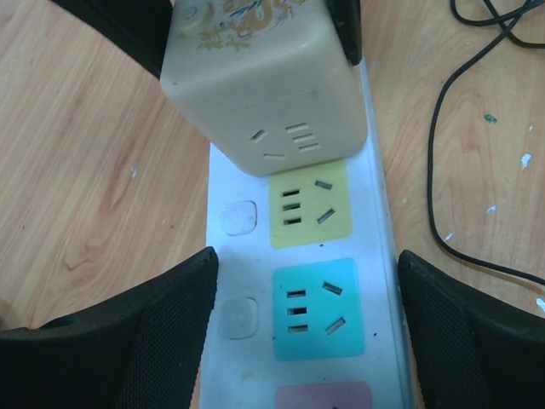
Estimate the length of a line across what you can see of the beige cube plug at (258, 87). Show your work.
Physical span ~ 6.4 cm
Endpoints: (162, 87), (360, 87)
Span in pixels = 360 - 162 = 198 px
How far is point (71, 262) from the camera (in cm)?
22.5
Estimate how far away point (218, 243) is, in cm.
15.7
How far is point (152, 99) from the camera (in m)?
0.252
